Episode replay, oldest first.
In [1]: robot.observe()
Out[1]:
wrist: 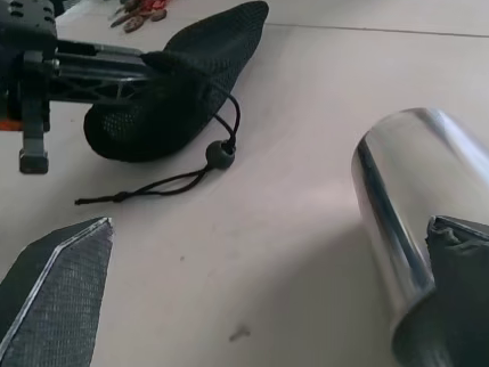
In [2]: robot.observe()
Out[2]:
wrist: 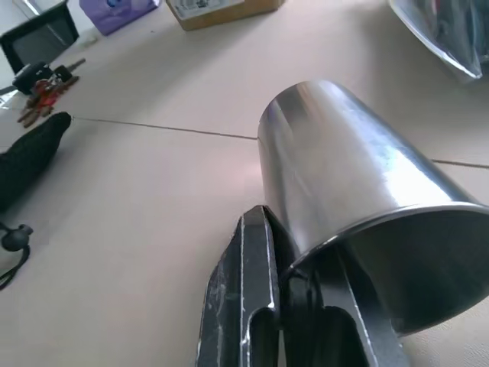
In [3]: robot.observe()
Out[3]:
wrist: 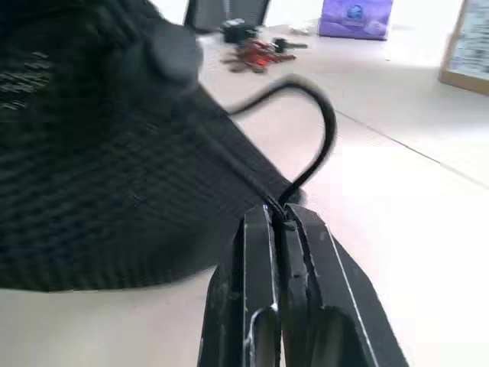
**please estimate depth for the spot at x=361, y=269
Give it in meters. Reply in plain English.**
0.068 metres, roughly.

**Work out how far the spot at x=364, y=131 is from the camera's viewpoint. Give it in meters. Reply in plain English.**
Close to 0.250 metres.

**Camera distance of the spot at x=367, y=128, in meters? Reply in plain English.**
Roughly 0.253 metres.

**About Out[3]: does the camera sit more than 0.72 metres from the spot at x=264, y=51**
no

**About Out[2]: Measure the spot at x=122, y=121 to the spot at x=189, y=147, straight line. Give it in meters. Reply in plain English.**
They're about 0.111 metres apart.

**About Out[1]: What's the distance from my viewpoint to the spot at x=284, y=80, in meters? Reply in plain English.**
Looks like 0.288 metres.

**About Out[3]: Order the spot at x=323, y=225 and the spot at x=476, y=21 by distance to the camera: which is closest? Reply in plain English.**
I'd say the spot at x=323, y=225.

